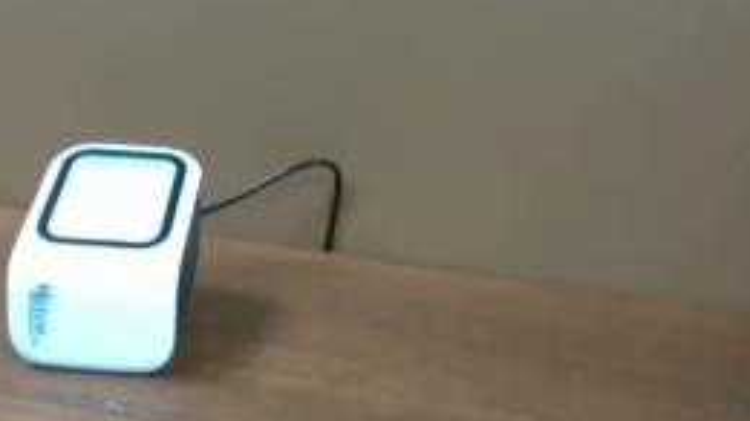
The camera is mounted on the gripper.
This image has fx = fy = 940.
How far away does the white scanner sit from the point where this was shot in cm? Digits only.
47.5
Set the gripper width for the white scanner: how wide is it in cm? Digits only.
9.1
